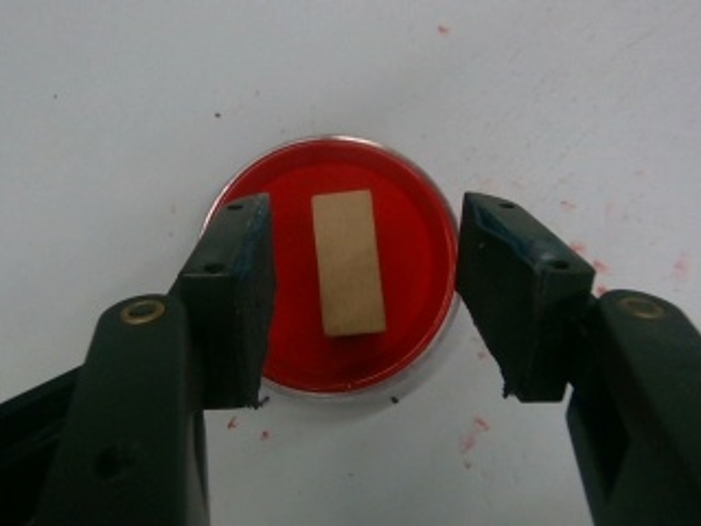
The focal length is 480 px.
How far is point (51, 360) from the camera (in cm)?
15.4
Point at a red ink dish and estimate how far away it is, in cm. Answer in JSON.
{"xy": [323, 165], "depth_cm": 14.9}
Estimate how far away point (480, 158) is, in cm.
15.9
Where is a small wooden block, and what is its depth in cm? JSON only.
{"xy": [342, 211], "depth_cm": 11.8}
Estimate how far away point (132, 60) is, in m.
0.173
